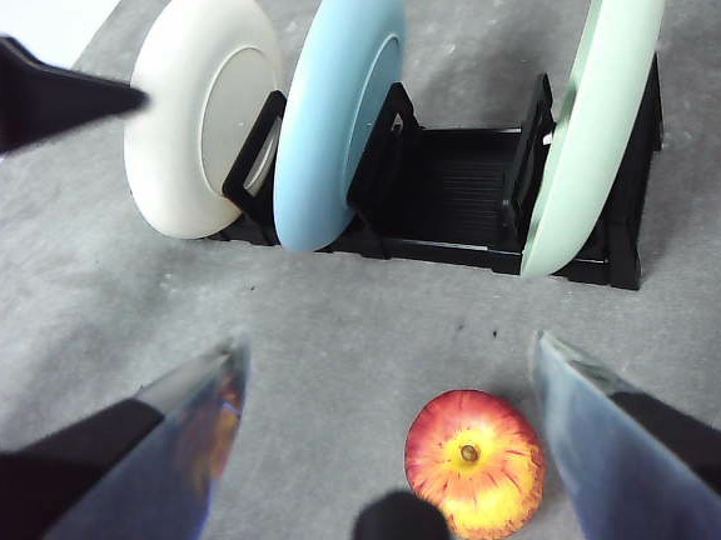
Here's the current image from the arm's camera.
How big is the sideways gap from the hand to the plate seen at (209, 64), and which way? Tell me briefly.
That's 0.131 metres left.

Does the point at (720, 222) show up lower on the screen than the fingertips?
Nope.

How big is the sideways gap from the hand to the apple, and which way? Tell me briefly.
That's 0.040 metres right.

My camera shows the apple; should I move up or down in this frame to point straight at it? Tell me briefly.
Down from the camera's view.

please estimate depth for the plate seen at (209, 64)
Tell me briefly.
About 0.407 metres from the camera.

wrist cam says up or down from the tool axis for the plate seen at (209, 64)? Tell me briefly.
Looks like up.

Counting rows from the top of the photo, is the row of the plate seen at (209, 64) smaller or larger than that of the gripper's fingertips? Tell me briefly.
The row number is smaller for the plate seen at (209, 64).

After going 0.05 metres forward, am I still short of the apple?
Yep.

